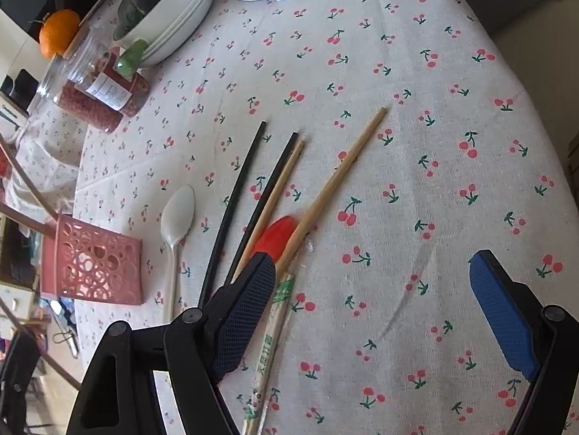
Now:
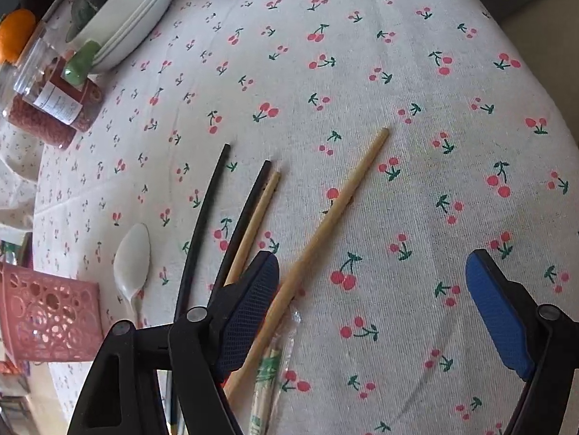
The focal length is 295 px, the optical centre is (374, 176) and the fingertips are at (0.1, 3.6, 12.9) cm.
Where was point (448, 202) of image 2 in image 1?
[427, 160]
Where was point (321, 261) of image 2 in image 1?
[331, 204]
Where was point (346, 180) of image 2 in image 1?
[352, 145]
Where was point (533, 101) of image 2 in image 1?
[503, 86]
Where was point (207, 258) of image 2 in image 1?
[243, 208]
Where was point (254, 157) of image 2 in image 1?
[285, 130]
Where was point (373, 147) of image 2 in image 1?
[374, 121]
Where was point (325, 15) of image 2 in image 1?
[341, 22]
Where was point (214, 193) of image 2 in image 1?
[251, 159]
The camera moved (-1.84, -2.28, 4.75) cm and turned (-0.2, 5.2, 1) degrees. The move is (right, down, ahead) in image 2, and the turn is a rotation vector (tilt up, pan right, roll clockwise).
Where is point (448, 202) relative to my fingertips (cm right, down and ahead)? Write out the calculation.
Same point in image 1: (427, 160)
Lens distortion: small
Corrected for the turn = (427, 160) rotated by (0.2, -5.2, -1) degrees = (399, 158)
Disparity in x = 399 - 448 = -49 px
Pixels from centre = 399 - 374 = 25 px
Depth = (focal length · move right - pixels from centre · move ahead) / disparity = (295 · (-1.84) - 25 · 4.75) / (-49) = (-542.8 - 118.75) / (-49) = -661.55 / (-49) = 13.5 cm
Right of the camera = (x - centre x) · depth / focal length = (448 - 374) · 13.5 / 295 = 3.4 cm
Down from the camera = (y - centre y) · depth / focal length = (202 - 176) · 13.5 / 295 = 1.2 cm
Offset = (right, down, depth) - fingertips = (3.4, 1.2, 13.5) - (0.1, 3.6, 12.9) = (3.3, -2.4, 0.6) cm
Would closing now pinch that exact spot? no
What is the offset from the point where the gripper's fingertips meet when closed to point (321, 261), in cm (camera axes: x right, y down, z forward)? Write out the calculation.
Same point in image 1: (331, 204)
Lens distortion: small
Corrected for the turn = (331, 204) rotated by (0.2, -5.2, -1) degrees = (304, 204)
Disparity in y = 204 - 261 = -57 px
Pixels from centre = 204 - 176 = 28 px
Depth = (focal length · move down - pixels from centre · move ahead) / disparity = (295 · (-2.28) - 28 · 4.75) / (-57) = (-672.6 - 133) / (-57) = -805.6 / (-57) = 14.1 cm
Right of the camera ≈ -2.6 cm
Down from the camera ≈ 4.2 cm
Offset = (right, down, depth) - fingertips = (-2.6, 4.2, 14.1) - (0.1, 3.6, 12.9) = (-2.7, 0.6, 1.2) cm
Would closing now pinch that exact spot? maybe
